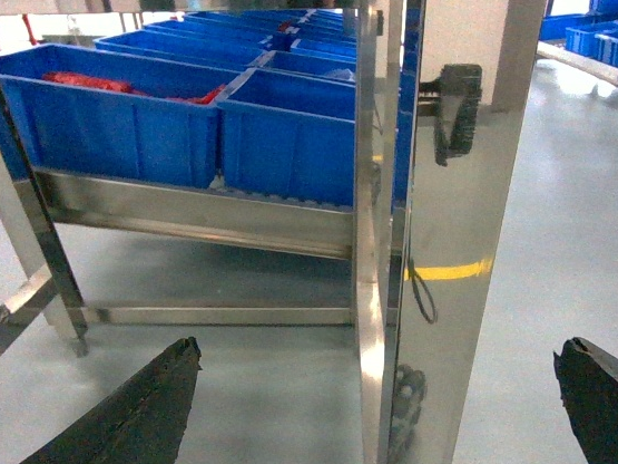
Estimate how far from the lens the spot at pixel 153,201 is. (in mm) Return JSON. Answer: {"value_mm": 861}
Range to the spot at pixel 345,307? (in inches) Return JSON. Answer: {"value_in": 36.4}
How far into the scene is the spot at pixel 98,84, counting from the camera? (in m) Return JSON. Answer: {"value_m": 1.081}
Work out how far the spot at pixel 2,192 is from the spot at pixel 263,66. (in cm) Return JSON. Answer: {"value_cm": 72.2}
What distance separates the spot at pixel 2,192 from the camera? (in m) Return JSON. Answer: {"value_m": 0.745}
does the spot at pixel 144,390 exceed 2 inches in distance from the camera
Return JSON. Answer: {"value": true}
